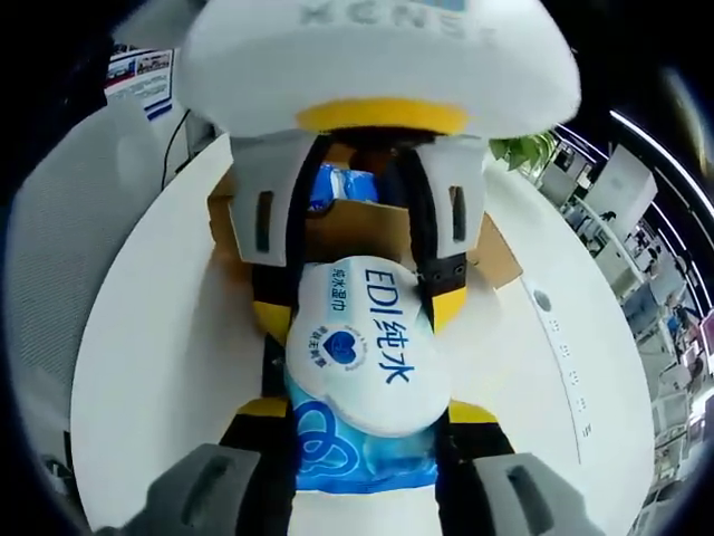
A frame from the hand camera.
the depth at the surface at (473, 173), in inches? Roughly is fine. About 3 inches.
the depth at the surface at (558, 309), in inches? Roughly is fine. About 11 inches.
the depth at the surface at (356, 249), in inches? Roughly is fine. About 7 inches.
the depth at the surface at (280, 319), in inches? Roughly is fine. About 5 inches.
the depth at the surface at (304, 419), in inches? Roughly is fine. About 3 inches.
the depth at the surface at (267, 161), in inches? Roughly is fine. About 3 inches.
